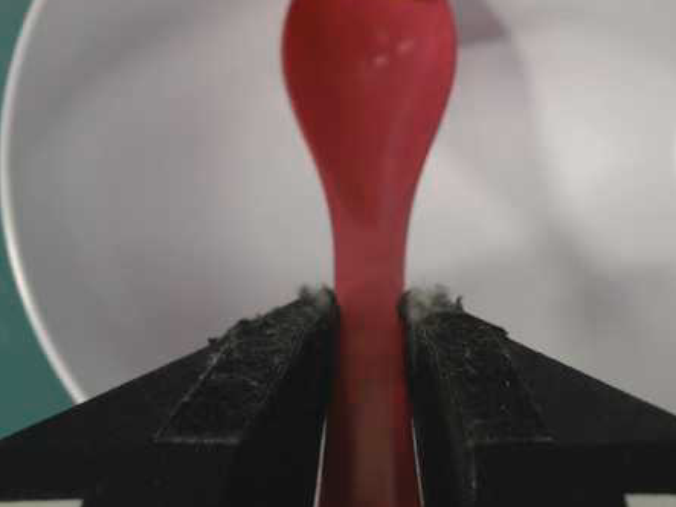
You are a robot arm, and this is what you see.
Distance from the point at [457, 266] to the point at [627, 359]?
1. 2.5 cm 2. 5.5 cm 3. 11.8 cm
2
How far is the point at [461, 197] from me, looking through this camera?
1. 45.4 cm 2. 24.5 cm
2
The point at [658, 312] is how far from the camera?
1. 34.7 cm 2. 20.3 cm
2
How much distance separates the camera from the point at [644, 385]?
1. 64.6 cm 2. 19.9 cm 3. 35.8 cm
2
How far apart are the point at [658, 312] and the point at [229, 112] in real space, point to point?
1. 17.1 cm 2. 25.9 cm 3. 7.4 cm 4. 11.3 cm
4
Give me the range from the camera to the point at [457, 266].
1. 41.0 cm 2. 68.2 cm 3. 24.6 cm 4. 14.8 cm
3
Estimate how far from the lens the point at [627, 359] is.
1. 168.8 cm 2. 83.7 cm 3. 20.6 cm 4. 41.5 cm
3
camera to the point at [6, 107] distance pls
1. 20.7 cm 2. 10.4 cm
1
